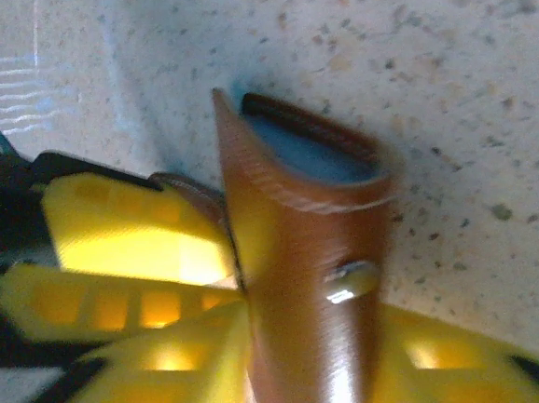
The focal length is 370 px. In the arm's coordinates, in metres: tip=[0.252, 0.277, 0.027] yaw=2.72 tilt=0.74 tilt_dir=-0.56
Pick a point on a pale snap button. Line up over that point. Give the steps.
Pale snap button: at (347, 283)
Spot straight below the gripper: (305, 318)
Error right in the image ≈ 0.016 m
Error up in the image ≈ 0.020 m
Image right, in the arm's axes = (cos(yaw), sin(yaw)) = (cos(2.72), sin(2.72)) = (-0.912, 0.409)
Image up, in the arm's axes = (-sin(yaw), cos(yaw)) = (-0.409, -0.912)
Move = error right · image right + error up · image up = 0.016 · (-0.912, 0.409) + 0.020 · (-0.409, -0.912) = (-0.023, -0.012) m
Target = tip + move = (0.252, 0.277) + (-0.023, -0.012) = (0.229, 0.265) m
Length of the move = √((-0.023)² + (-0.012)²) = 0.026 m
Lined up already (within 0.02 m)? 0.026 ≥ 0.02, so no
